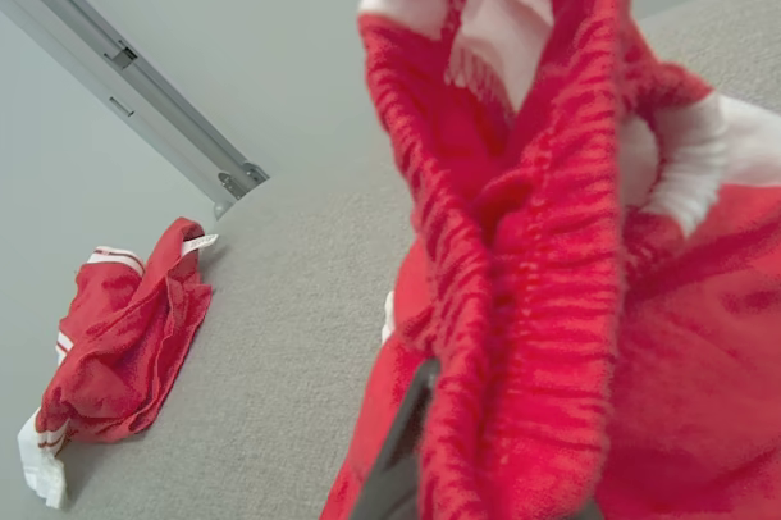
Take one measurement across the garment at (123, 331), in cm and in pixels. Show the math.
Actual span ~ 25.0 cm
Opposite edges: (45, 501), (174, 222)
Span in pixels = sqrt((174 - 45)**2 + (501 - 222)**2) = 307 px
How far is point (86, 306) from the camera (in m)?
0.491
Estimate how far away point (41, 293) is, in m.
0.821
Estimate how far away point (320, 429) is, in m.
0.298
